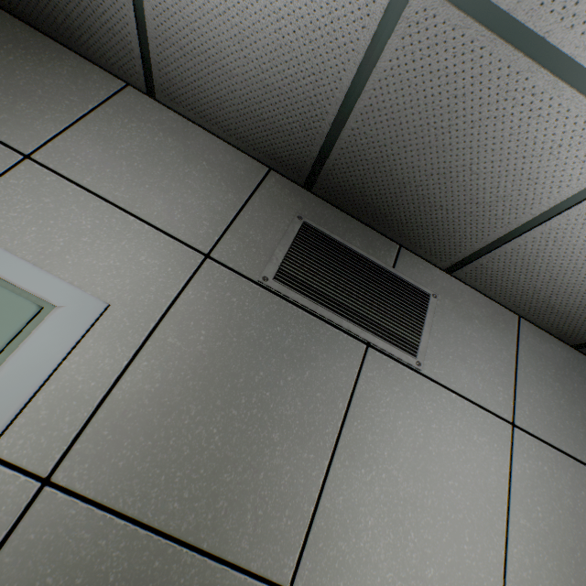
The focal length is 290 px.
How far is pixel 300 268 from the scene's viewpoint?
153cm

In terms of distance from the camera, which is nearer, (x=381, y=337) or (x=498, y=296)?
(x=381, y=337)

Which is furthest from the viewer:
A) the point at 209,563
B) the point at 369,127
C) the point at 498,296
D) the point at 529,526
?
the point at 498,296

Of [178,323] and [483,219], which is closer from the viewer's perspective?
[178,323]

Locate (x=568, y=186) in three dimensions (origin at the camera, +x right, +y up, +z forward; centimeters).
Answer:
(110, 43, 117)

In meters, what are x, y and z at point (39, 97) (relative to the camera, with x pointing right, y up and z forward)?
(-1.27, 0.98, 1.47)

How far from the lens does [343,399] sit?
1.36m

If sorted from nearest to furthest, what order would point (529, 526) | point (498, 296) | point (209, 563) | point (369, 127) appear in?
point (209, 563), point (369, 127), point (529, 526), point (498, 296)

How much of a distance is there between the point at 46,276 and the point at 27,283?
6cm

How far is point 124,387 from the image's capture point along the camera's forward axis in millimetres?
1122

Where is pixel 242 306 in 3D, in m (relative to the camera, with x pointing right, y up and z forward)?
(-0.24, -0.06, 1.38)

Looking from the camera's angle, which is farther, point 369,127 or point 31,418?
point 369,127

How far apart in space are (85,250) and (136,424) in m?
0.76

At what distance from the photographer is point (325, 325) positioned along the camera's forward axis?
1.47 m

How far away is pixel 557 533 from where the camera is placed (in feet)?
4.67

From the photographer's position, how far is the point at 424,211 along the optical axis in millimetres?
1533

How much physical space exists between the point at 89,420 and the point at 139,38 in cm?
171

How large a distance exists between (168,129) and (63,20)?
0.68 m

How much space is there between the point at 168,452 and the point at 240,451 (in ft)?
0.88

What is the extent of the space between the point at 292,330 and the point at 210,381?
0.43 m

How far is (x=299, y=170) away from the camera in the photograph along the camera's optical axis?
1.64 metres

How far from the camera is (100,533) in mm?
957

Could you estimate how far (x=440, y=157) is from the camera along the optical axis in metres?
1.28
